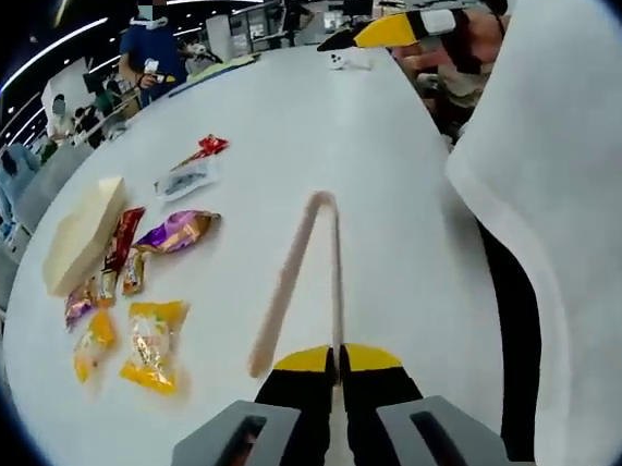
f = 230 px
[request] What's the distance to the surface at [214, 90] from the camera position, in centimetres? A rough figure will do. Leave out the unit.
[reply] 58
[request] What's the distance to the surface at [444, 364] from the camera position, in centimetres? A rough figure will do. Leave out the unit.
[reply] 10
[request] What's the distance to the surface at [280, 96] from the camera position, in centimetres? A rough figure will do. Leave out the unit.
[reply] 41
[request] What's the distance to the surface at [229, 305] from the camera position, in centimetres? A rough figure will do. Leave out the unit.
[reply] 14
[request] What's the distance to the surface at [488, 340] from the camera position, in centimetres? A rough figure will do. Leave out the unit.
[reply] 10
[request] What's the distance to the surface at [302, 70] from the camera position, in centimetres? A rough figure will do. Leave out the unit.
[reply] 57
